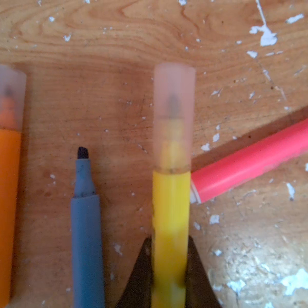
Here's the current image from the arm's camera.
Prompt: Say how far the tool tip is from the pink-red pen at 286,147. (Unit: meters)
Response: 0.083 m

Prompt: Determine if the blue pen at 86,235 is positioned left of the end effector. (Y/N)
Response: Y

